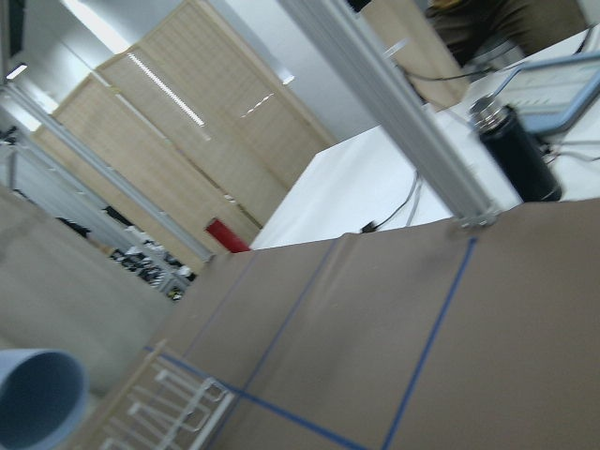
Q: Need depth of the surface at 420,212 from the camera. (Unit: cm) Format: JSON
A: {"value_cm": 103.6}
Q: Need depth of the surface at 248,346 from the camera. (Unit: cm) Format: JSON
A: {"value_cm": 92.6}
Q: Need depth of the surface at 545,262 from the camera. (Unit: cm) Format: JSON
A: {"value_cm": 56.4}
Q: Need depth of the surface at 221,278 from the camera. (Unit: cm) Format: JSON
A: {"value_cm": 131.1}
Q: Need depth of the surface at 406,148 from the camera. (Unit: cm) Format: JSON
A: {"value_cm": 64.5}
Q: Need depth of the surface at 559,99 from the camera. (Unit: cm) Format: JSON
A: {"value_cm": 88.7}
